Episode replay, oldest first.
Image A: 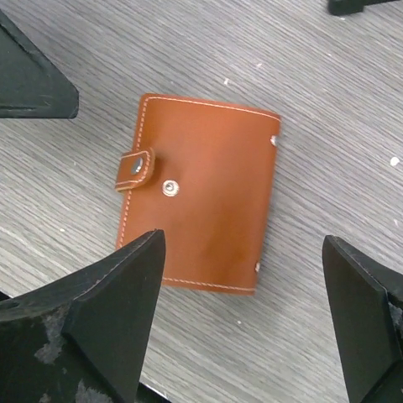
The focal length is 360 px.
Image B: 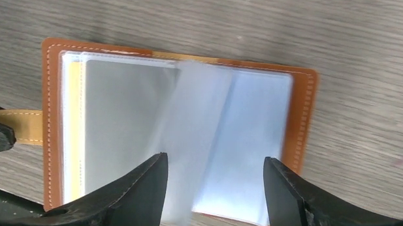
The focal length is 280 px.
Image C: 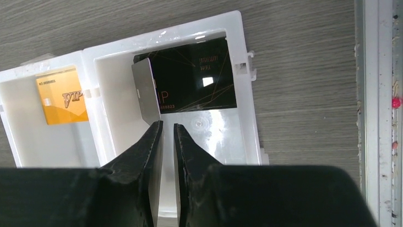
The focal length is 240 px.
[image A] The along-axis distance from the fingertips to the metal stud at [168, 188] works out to 0.049 metres.
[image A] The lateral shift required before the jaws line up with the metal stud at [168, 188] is 0.040 metres left.
